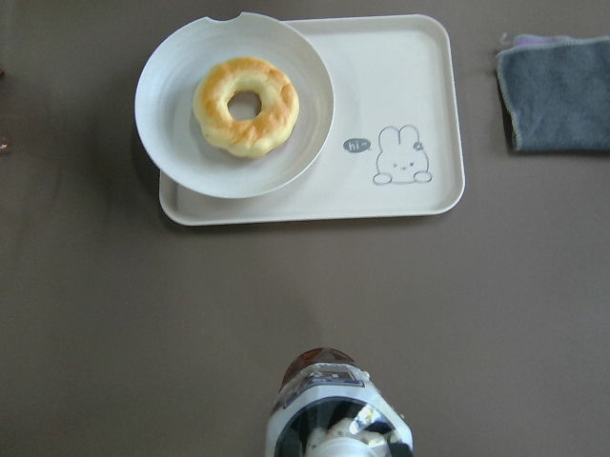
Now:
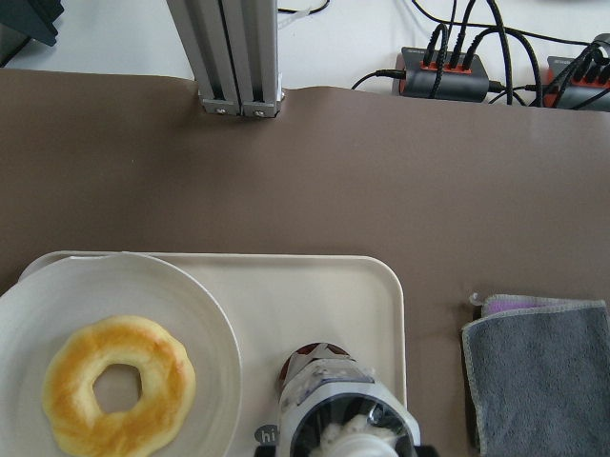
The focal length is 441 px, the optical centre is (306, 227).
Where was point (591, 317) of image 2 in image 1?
[598, 48]
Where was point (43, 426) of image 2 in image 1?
[192, 140]
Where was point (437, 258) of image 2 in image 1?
[472, 19]
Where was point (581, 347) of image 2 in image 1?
[592, 69]
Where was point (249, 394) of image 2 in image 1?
[337, 118]
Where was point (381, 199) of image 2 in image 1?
out of view
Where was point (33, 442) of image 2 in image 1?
[186, 151]
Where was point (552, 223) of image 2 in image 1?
out of view
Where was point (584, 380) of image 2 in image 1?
[597, 92]
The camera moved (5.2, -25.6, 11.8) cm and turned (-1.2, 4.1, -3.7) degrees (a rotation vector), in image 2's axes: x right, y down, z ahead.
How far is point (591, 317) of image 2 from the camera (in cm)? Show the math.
Same point in image 1: (598, 48)
Lens distortion: small
Without the rotation = (598, 48) rotated by (1.2, -4.1, 3.7) degrees = (567, 63)
Parallax in y = 63 - 317 = -254 px
Pixels from centre = 63 - 227 = -164 px
Depth = (focal length * move down - pixels from centre * move ahead) / parallax = (441 * (-25.6) - (-164) * 11.8) / (-254) = (-11289.6 - (-1935.2)) / (-254) = -9354.4 / (-254) = 36.8 cm
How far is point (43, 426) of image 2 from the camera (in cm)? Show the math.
Same point in image 1: (192, 140)
Lens distortion: small
Without the rotation = (192, 140) rotated by (1.2, -4.1, 3.7) degrees = (163, 120)
Parallax in y = 120 - 426 = -306 px
Pixels from centre = 120 - 227 = -107 px
Depth = (focal length * move down - pixels from centre * move ahead) / parallax = (441 * (-25.6) - (-107) * 11.8) / (-306) = (-11289.6 - (-1262.6)) / (-306) = -10027 / (-306) = 32.8 cm
